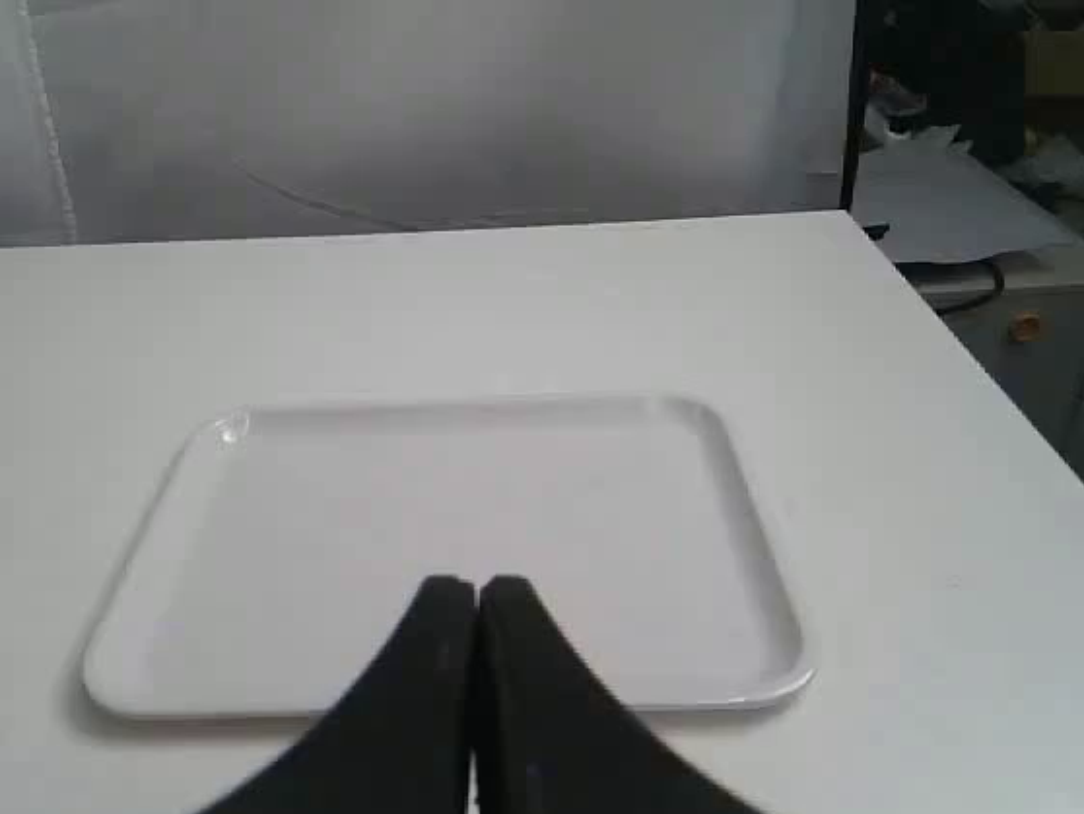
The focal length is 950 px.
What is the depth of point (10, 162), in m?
0.795
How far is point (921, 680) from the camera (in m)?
0.338
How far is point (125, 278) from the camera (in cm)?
65.8
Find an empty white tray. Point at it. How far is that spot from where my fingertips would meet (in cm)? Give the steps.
Where the fingertips would meet: pixel (474, 697), depth ≈ 12.0 cm
Empty white tray: pixel (449, 552), depth ≈ 40.3 cm
Ahead = object depth − fingertip depth = 40.3 − 12.0 = 28.3 cm
Right of the fingertips ≈ -0.7 cm
Down from the fingertips ≈ 1.9 cm
Distance = √(ahead² + right² + down²) = √(28.3² + (-0.7)² + 1.9²) = 28.4 cm
